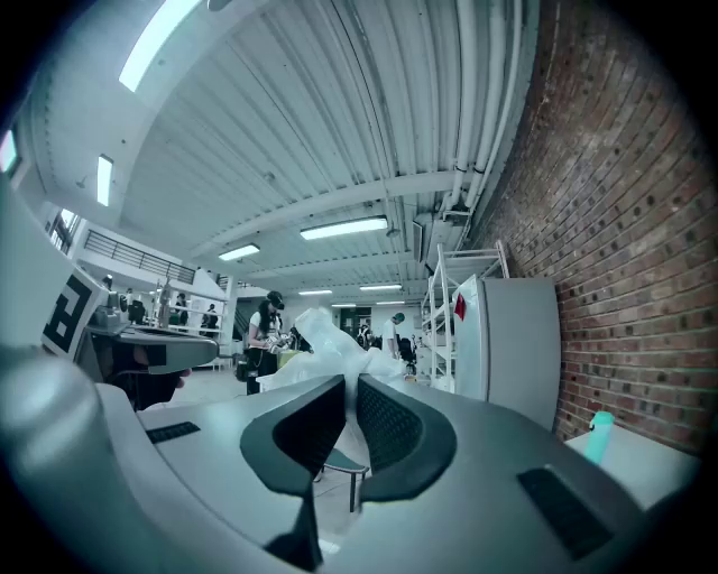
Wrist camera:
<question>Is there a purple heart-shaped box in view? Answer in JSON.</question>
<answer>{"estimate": false}</answer>
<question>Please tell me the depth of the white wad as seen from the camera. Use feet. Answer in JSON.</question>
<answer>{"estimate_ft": 0.4}</answer>
